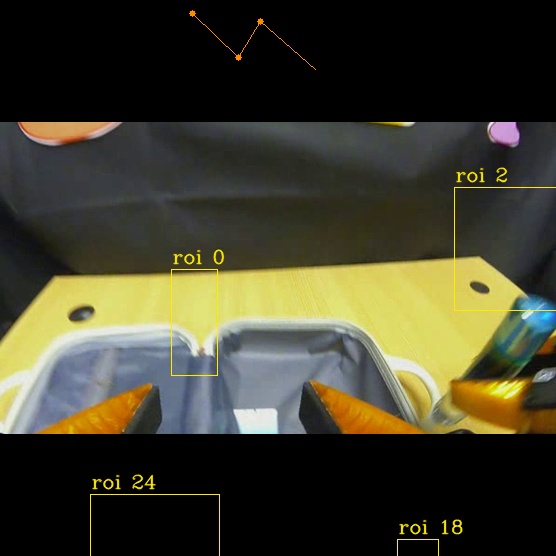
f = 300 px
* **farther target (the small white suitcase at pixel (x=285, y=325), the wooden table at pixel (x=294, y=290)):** wooden table
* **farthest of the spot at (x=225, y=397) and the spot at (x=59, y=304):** spot at (x=59, y=304)
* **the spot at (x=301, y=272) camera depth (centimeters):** 59
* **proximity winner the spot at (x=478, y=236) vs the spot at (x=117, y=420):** spot at (x=117, y=420)
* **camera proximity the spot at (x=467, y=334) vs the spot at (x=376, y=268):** spot at (x=467, y=334)
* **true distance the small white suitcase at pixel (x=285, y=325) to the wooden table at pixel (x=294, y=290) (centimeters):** 19
